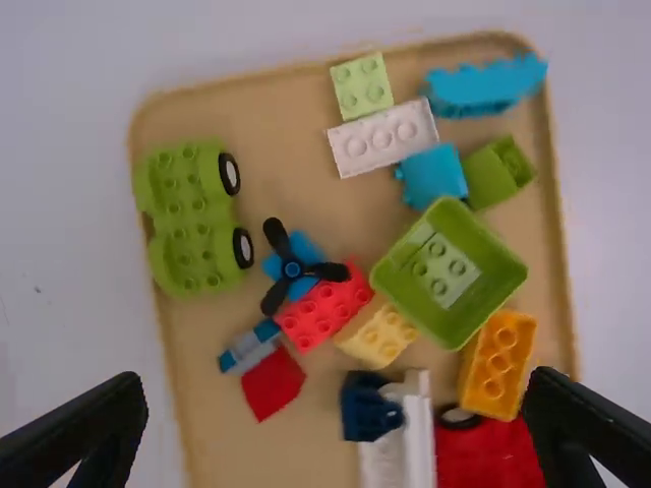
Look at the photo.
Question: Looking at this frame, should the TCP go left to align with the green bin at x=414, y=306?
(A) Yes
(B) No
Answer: (B)

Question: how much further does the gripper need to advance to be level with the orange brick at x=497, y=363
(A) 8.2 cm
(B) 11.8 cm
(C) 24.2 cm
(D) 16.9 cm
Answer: (B)

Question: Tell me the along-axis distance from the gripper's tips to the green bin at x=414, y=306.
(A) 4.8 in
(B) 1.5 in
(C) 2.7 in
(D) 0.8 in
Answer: (A)

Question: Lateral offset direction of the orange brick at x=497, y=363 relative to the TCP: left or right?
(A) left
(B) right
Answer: (B)

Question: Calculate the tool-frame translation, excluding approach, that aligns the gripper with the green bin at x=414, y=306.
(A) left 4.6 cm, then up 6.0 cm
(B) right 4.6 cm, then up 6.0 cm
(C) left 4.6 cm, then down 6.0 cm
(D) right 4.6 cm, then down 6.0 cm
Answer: (D)

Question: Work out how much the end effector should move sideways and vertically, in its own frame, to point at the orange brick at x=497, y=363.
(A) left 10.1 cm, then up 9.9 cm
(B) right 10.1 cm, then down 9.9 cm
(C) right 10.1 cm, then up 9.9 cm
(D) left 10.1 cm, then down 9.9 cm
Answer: (B)

